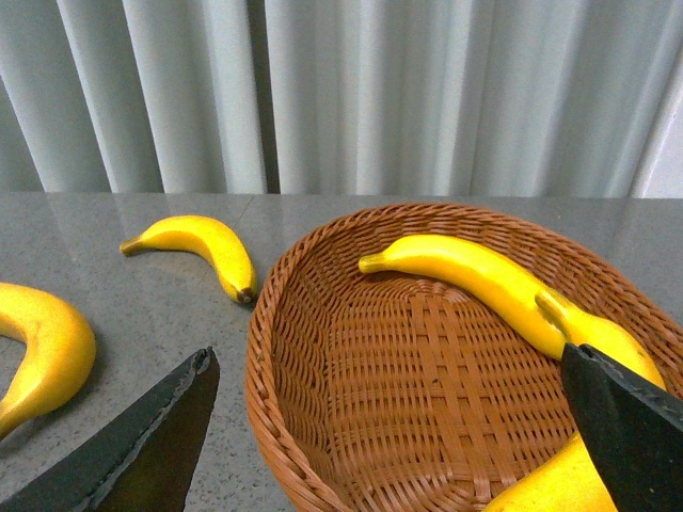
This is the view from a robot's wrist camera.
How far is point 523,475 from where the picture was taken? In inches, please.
9.0 inches.
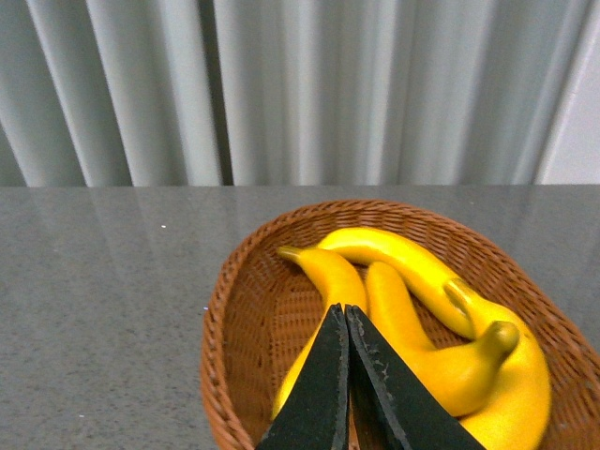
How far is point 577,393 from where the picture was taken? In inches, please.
9.2 inches.
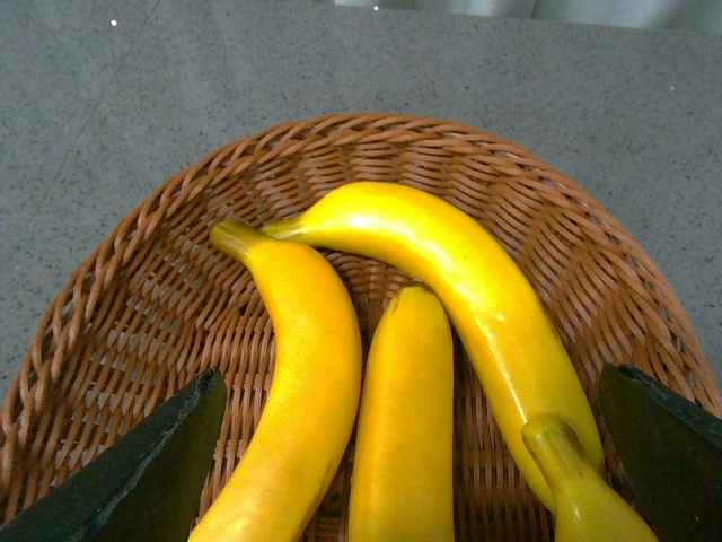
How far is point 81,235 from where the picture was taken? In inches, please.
10.6 inches.
